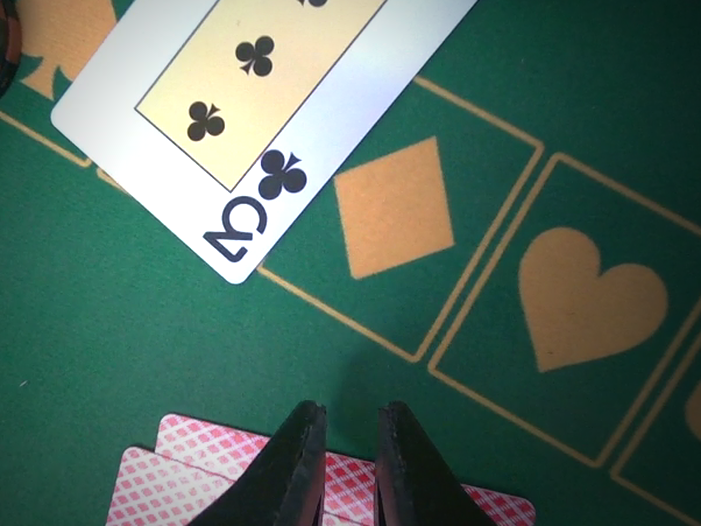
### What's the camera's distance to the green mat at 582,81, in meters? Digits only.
0.097

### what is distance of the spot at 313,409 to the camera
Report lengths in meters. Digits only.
0.085

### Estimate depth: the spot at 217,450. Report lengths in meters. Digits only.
0.107

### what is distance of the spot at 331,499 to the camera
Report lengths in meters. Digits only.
0.104

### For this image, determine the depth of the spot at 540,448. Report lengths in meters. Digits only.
0.099

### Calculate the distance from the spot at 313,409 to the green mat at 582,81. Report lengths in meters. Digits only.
0.088

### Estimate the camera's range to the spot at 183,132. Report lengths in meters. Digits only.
0.106

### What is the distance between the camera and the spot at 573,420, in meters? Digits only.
0.098

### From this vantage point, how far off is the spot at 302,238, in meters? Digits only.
0.104

